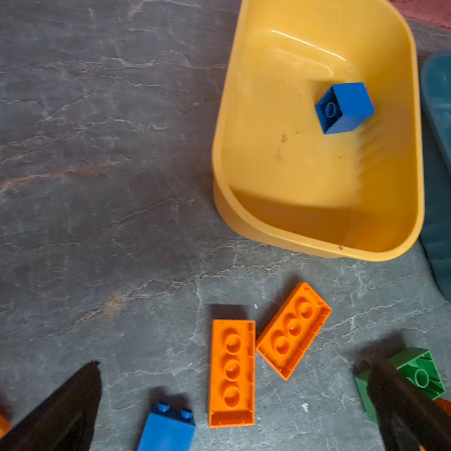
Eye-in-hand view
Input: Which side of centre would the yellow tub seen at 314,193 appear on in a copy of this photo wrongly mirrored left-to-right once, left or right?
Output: left
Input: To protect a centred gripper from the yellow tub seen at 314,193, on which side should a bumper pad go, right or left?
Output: right
